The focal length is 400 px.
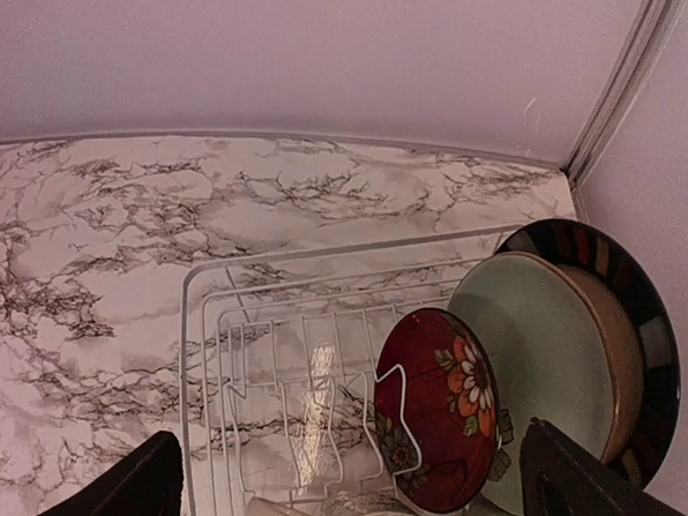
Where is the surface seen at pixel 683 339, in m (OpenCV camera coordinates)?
(0.346, 0.084, 0.296)

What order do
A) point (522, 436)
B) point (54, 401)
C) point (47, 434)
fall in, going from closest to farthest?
point (522, 436) < point (47, 434) < point (54, 401)

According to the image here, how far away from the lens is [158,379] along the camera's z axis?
1.199 feet

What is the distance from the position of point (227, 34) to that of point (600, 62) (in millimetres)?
480

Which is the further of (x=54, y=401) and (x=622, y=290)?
(x=54, y=401)

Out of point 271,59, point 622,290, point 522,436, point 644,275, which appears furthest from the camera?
point 271,59

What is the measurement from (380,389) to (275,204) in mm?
259

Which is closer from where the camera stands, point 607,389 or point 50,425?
point 607,389

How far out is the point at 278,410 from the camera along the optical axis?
1.164ft

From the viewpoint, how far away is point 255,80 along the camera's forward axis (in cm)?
49.7

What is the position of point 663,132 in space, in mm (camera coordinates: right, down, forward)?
(372, -146, 344)

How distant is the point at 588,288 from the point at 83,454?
46.7 cm

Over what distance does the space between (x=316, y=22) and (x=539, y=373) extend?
1.419ft

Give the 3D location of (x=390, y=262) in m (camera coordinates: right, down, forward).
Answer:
(0.052, 0.005, 0.442)

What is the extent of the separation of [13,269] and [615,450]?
68.5cm

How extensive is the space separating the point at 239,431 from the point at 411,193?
0.342 metres

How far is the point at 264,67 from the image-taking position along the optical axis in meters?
0.479

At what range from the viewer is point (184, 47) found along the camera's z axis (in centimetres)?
45.2

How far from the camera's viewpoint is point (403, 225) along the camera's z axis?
1.538 feet

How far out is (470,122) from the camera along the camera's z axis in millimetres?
517

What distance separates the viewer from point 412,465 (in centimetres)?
27.5

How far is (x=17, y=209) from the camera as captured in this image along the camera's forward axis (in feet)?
1.602

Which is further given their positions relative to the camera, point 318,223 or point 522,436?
point 318,223
